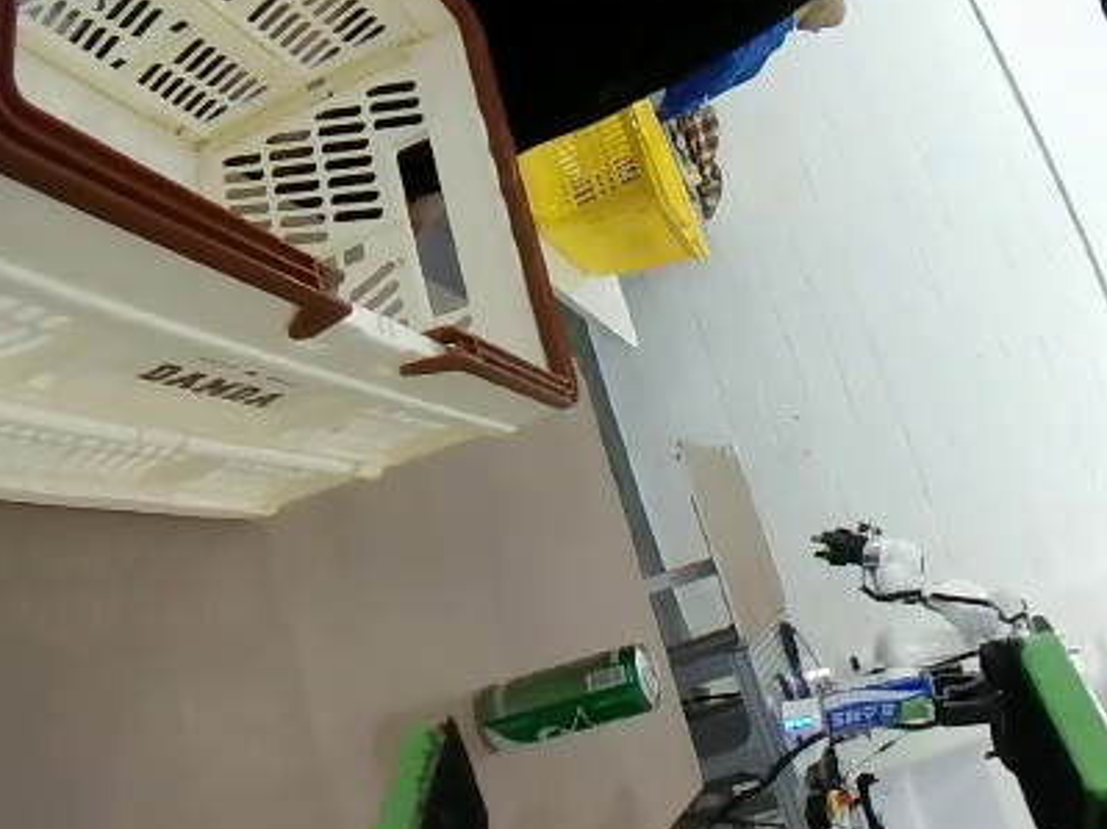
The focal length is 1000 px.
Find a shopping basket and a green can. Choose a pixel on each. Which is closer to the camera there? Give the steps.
Shopping basket: pixel (87, 248), depth ≈ 19.8 cm
Green can: pixel (570, 694), depth ≈ 69.1 cm
Compare the depths: 19.8 < 69.1
Answer: shopping basket
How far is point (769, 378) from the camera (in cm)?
507.7
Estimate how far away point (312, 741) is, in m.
0.508
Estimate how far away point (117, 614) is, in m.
0.397
